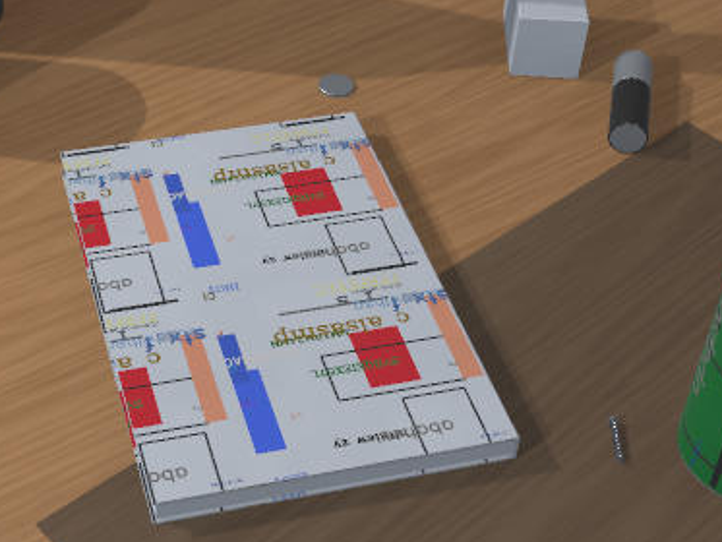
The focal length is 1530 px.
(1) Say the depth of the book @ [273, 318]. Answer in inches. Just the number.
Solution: 28.1
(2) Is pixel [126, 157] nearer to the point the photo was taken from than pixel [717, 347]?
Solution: Nope.
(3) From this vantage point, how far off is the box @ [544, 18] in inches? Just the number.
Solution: 34.2
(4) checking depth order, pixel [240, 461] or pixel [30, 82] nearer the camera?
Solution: pixel [240, 461]
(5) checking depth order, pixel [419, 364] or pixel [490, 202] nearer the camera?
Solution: pixel [419, 364]
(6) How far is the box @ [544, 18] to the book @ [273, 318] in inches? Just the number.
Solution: 10.5
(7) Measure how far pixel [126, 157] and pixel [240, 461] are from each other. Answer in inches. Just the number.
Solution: 8.3
